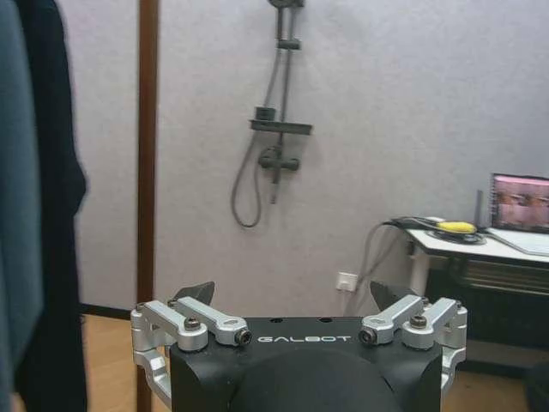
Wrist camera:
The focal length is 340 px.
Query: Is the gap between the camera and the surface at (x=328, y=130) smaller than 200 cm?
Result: yep
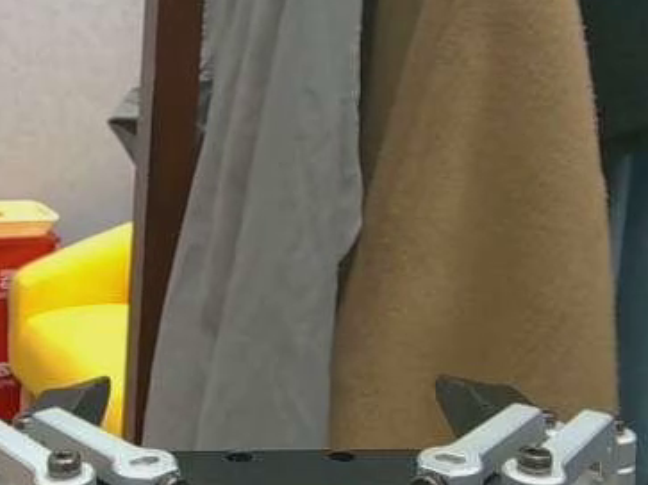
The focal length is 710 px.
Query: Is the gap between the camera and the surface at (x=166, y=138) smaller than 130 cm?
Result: yep
